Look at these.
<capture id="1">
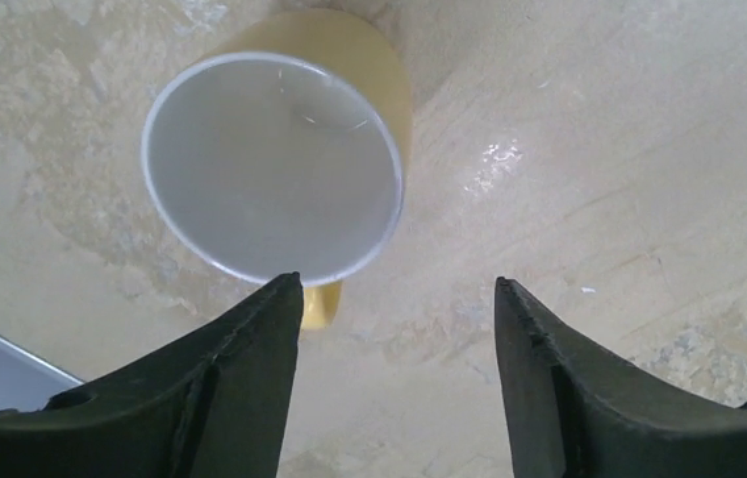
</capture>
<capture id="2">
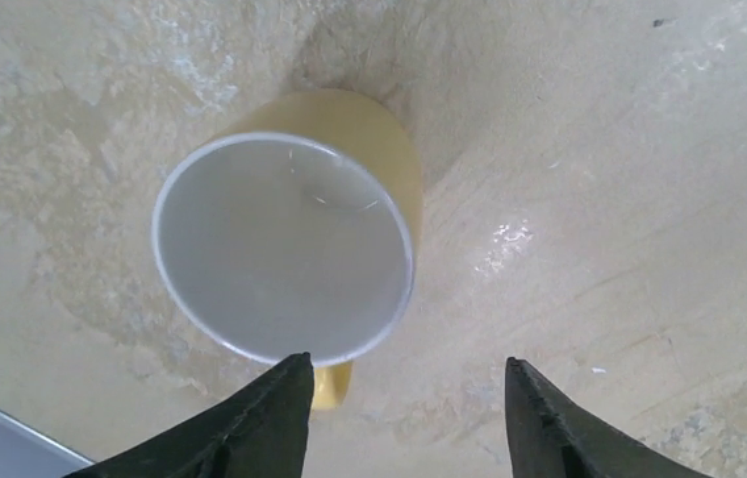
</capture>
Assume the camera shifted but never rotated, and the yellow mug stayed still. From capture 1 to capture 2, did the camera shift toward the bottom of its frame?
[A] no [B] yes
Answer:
[A]
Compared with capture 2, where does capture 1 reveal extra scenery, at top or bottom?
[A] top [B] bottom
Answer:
[B]
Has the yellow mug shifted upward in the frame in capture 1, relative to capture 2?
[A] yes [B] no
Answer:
[A]
